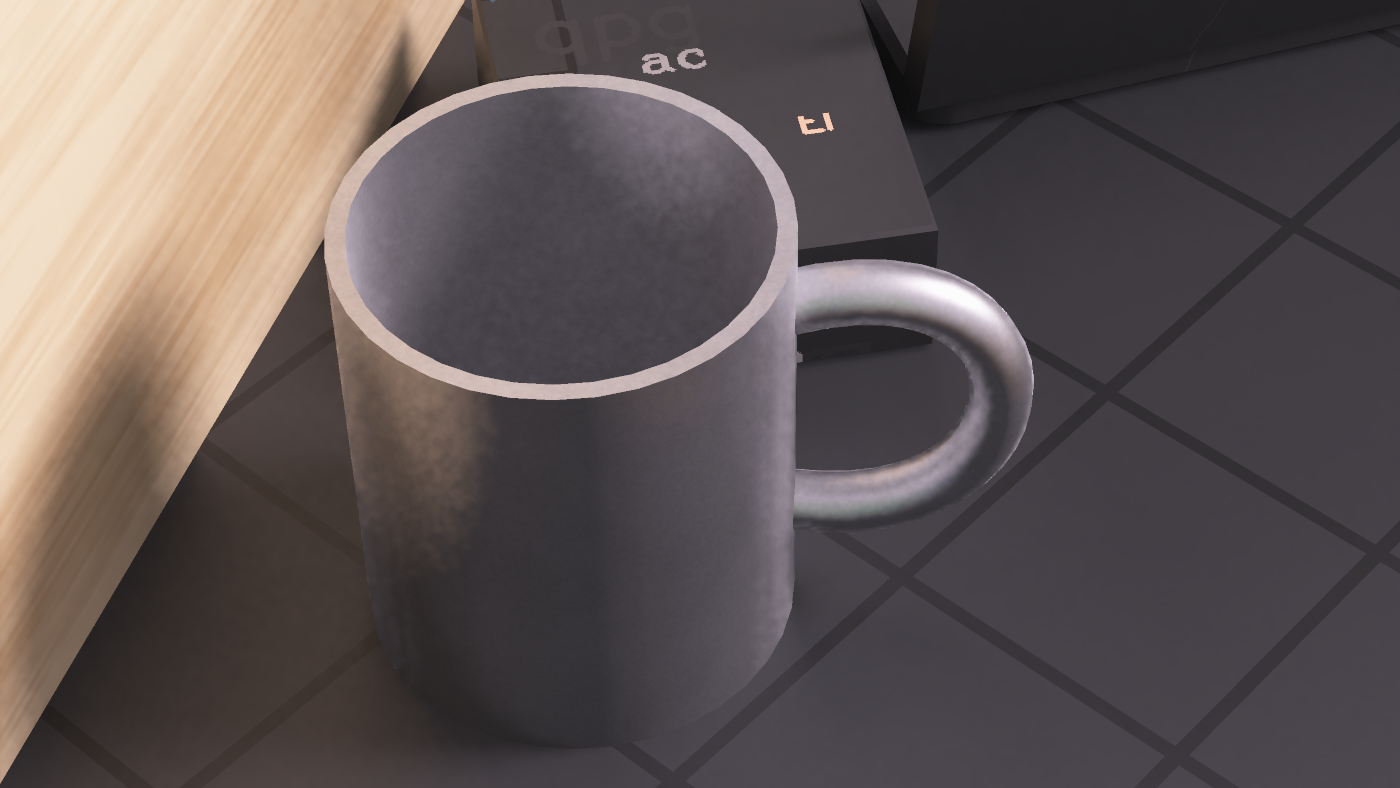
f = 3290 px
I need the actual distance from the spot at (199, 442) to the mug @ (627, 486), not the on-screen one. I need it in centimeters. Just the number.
11.6
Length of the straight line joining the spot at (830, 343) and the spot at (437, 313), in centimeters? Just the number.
7.8
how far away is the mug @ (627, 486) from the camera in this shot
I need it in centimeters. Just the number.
47.6
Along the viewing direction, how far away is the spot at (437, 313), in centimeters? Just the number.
52.9
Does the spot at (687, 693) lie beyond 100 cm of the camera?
no
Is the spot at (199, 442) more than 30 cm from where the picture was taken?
yes
